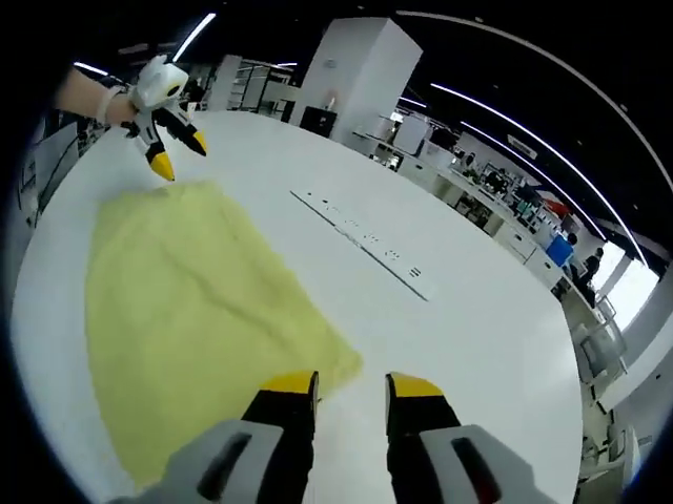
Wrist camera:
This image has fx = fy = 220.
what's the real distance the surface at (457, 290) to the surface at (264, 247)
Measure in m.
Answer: 0.29 meters
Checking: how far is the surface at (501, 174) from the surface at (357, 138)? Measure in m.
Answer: 4.28 meters
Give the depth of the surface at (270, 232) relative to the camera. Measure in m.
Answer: 0.27 meters
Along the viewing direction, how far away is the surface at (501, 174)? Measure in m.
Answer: 4.32 meters
